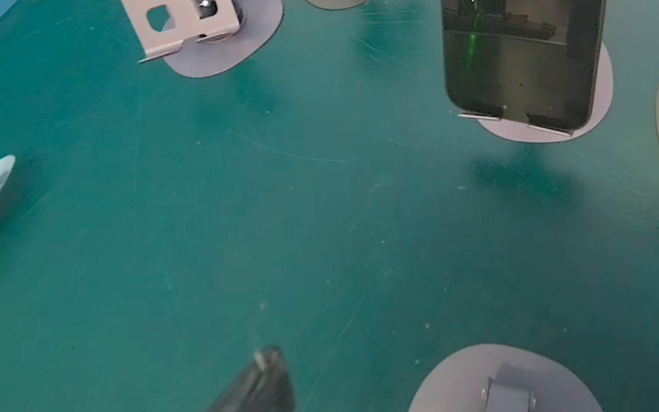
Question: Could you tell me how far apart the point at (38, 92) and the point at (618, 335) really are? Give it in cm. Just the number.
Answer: 38.4

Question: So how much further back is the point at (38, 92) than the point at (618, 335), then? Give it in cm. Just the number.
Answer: 19.4

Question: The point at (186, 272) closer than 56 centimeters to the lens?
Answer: yes

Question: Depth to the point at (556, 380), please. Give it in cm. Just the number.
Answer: 21.2

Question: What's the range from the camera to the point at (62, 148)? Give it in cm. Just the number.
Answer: 37.1

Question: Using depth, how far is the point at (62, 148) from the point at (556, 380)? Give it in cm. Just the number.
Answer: 31.1

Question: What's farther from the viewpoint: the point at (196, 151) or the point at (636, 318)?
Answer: point at (196, 151)

